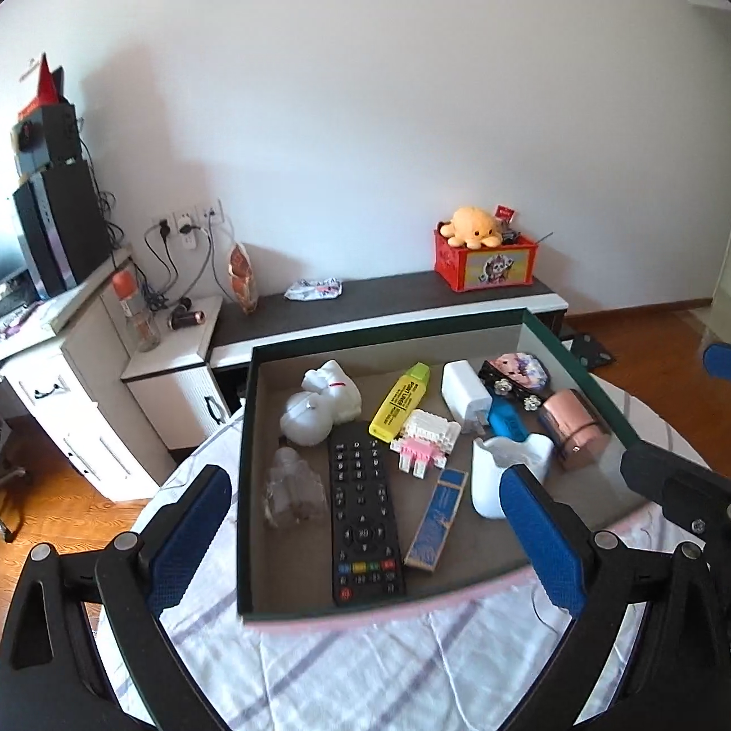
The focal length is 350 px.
- What is the length of the white charger at its widest or tallest, whichever is longer? Round it.
- Tip to tip, the white charger measures about 0.06m.
- Who's closer to the camera, the orange plush or the black remote?
- Between the orange plush and the black remote, the one closer to the camera is the black remote.
